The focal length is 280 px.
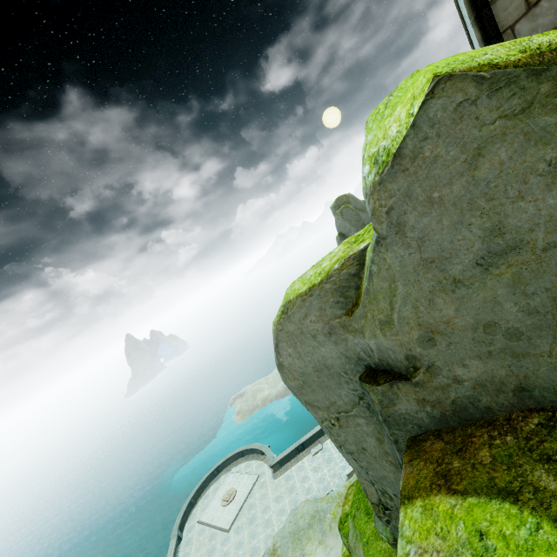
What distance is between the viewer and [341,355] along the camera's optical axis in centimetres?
319

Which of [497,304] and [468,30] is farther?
[468,30]

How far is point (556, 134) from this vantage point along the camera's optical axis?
4.93 ft

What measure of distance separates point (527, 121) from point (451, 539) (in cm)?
239

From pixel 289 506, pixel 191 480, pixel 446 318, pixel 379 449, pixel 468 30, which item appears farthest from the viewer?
pixel 191 480

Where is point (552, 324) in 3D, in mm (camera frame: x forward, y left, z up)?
(1720, -1690, -282)

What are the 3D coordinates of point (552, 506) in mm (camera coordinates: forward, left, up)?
(1416, -1392, -1157)

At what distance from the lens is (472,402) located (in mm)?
2094

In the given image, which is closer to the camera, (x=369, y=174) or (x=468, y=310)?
(x=468, y=310)

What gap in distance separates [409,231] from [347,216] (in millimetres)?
23874

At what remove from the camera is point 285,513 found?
2466cm

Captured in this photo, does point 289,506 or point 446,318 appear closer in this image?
point 446,318

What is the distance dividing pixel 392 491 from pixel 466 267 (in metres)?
3.15

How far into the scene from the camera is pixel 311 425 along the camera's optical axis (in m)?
57.6

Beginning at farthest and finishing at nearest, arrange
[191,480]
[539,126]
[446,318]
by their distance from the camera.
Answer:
[191,480], [446,318], [539,126]

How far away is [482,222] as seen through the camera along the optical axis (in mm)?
1822

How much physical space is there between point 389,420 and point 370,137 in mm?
2657

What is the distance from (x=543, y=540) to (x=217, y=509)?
37.5 metres

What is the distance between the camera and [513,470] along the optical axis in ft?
5.44

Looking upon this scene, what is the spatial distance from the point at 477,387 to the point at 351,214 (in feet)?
79.1

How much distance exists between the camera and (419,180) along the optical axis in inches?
77.4

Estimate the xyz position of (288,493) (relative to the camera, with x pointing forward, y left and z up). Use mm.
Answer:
(26266, -944, -20315)

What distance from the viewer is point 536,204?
163cm
